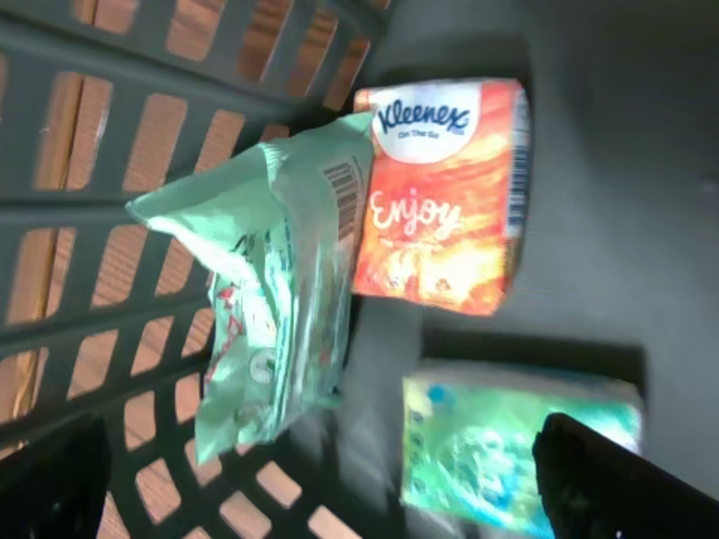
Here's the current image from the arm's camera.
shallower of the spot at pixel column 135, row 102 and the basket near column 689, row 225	the spot at pixel column 135, row 102
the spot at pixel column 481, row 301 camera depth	166 mm
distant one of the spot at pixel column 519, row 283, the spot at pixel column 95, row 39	the spot at pixel column 519, row 283
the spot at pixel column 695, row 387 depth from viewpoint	165 mm
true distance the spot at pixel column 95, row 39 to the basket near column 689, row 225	172 mm
